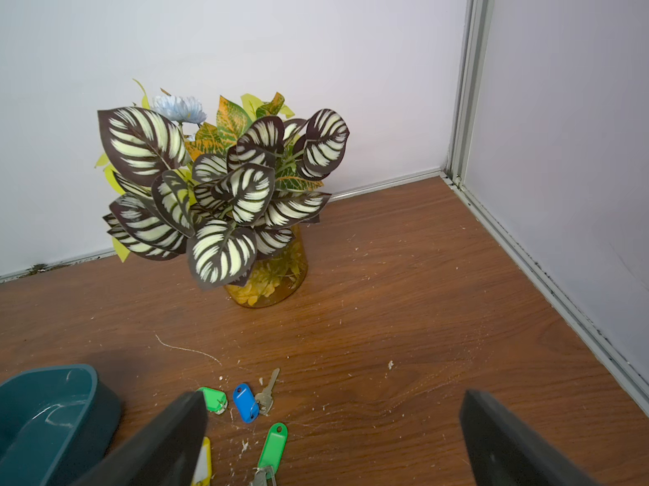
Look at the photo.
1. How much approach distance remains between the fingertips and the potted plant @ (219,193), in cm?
17.1
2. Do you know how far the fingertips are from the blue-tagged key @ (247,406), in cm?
29.2
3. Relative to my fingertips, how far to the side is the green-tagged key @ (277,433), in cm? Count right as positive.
-5.4
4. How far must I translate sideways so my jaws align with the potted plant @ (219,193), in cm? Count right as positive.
-9.1
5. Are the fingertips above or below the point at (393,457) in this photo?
above
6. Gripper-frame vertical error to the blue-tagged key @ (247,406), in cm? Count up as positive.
-22.4
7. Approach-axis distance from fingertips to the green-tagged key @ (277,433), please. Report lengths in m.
0.133
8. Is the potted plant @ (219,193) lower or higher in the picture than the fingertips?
higher
